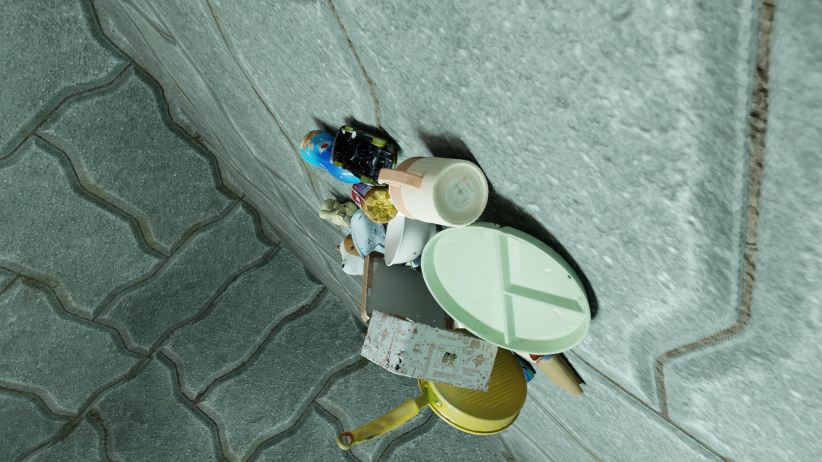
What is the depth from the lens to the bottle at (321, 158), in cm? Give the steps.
Edge pixels: (300, 147), (360, 180)
Actual size across the view ≈ 11.8 cm
Apparent size = √((360 − 300)² + (180 − 147)²) = 68 px
Focal length ≈ 590 px
Distance from the camera = focal length × actual size ÷ apparent size = 590 × 11.8 ÷ 68 = 102.4 cm
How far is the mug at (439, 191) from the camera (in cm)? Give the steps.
Edge pixels: (378, 180), (488, 189)
Actual size across the view ≈ 13.4 cm
Apparent size = √((488 − 378)² + (189 − 180)²) = 110 px
Distance from the camera = focal length × actual size ÷ apparent size = 590 × 13.4 ÷ 110 = 71.9 cm
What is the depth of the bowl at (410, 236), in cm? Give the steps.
Edge pixels: (386, 232), (436, 232)
Actual size across the view ≈ 8.2 cm
Apparent size = 436 − 386 = 50 px
Distance from the camera = focal length × actual size ÷ apparent size = 590 × 8.2 ÷ 50 = 96.8 cm
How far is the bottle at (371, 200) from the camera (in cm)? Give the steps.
Edge pixels: (354, 183), (387, 223)
Actual size across the view ≈ 8.7 cm
Apparent size = √((387 − 354)² + (223 − 183)²) = 52 px
Distance from the camera = focal length × actual size ÷ apparent size = 590 × 8.7 ÷ 52 = 98.7 cm
